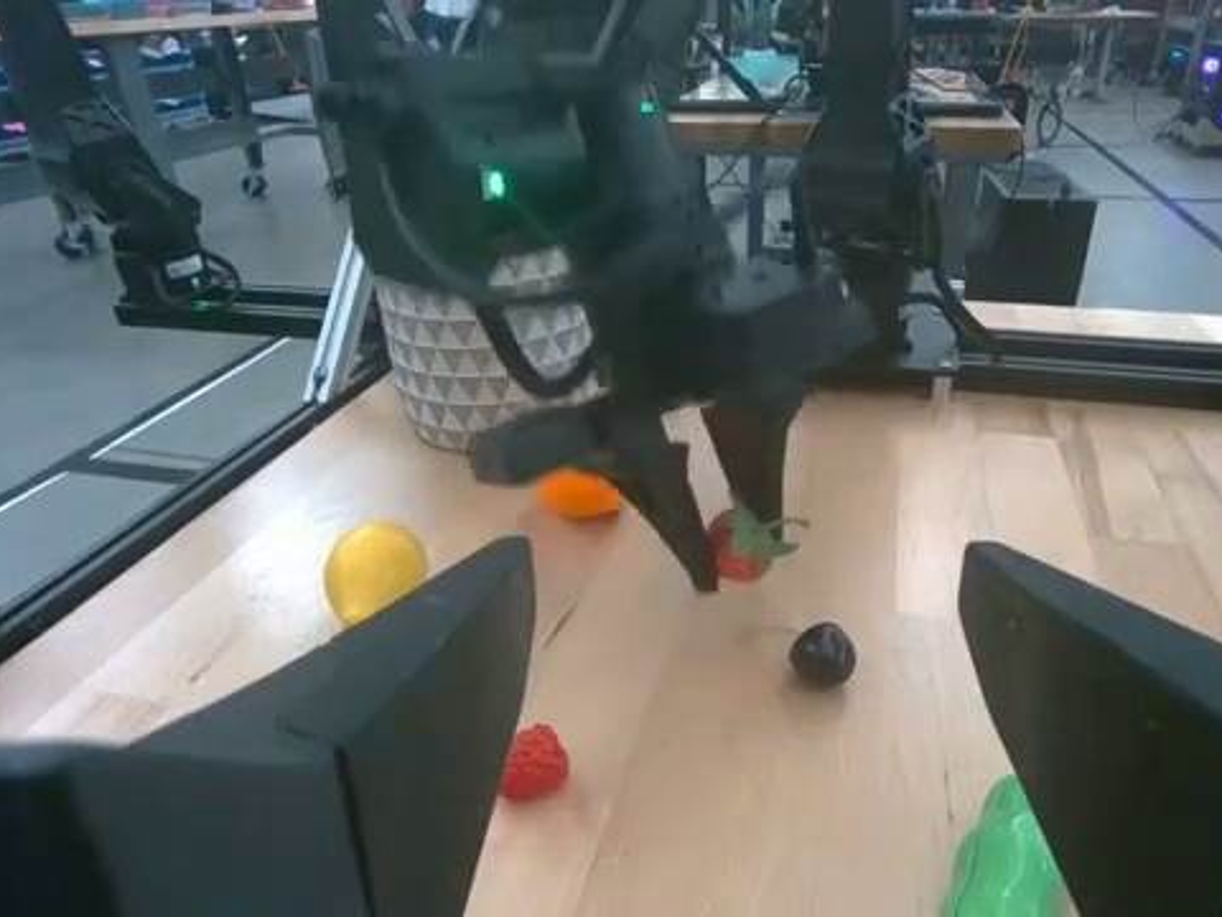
how wide would u say the dark ball at (823,650) is
I need it in cm.
around 2.5 cm
